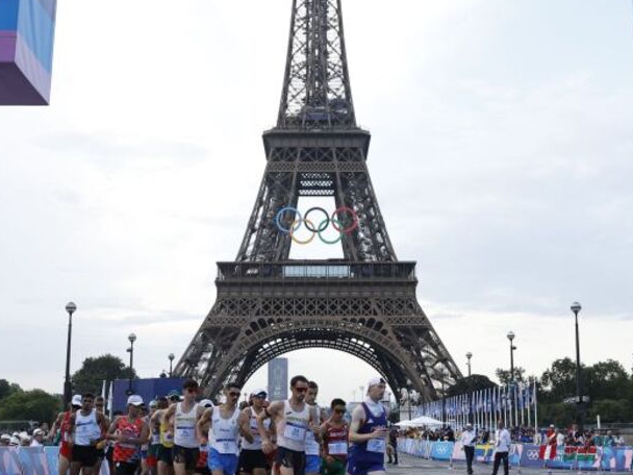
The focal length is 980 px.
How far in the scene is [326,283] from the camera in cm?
6168

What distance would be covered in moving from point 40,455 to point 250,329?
3833 centimetres

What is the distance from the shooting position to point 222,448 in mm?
12858

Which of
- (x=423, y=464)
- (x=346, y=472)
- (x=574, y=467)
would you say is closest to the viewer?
(x=346, y=472)

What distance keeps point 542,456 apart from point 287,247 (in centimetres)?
3022

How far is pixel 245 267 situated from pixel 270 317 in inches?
158

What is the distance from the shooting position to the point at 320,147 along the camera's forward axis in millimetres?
67778

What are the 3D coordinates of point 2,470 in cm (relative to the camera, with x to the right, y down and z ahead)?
(-618, 457, 1942)

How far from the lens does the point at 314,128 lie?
225 feet

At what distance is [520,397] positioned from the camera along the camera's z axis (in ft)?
156

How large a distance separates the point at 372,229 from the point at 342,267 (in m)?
3.32

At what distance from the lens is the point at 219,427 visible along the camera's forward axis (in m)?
12.9

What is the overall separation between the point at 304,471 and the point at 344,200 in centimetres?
5483

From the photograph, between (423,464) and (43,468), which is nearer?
(43,468)

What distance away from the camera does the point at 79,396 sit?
16.0 metres

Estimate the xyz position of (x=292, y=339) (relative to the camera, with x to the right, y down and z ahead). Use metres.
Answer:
(-1.78, 7.20, 70.86)

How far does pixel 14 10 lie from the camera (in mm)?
12904

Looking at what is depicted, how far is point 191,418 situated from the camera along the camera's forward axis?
1361cm

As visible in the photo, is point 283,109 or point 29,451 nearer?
point 29,451

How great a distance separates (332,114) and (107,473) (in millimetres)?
46825

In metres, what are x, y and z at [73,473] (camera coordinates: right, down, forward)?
(-3.53, 3.41, 14.38)

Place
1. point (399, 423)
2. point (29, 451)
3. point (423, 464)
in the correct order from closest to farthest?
point (29, 451)
point (423, 464)
point (399, 423)
